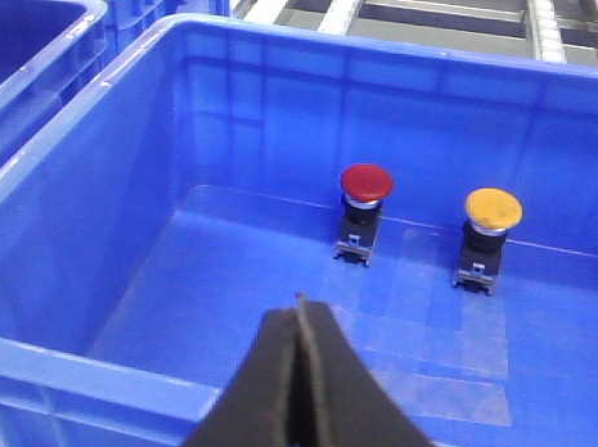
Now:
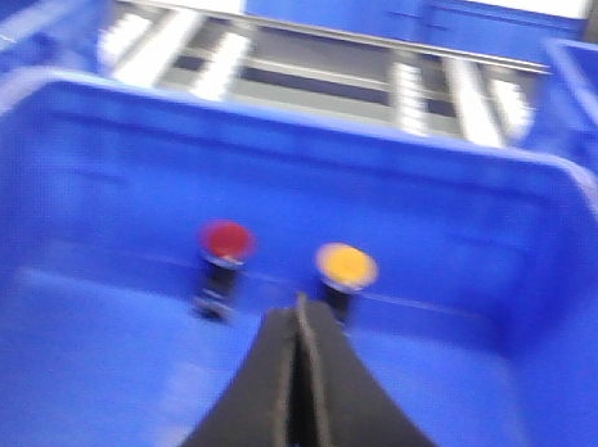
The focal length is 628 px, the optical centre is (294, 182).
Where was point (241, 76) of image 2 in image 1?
[360, 14]
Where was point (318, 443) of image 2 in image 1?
on the gripper
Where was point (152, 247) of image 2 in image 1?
[287, 189]
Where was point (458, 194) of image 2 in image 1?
out of view
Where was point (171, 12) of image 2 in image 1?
out of view
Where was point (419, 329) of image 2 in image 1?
[571, 276]
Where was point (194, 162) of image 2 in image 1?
[331, 103]
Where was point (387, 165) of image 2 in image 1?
[542, 100]
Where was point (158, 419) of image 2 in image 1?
hidden
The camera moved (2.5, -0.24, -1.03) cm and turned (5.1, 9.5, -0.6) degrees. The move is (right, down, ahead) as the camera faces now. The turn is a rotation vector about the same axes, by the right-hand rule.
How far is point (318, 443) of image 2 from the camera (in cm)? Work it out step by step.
Same point in image 1: it moves with the camera, so can't triangulate
Depth ≈ 7.6 cm
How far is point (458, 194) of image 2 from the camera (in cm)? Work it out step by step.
Same point in image 1: out of view, so can't triangulate
Depth ≈ 46.2 cm
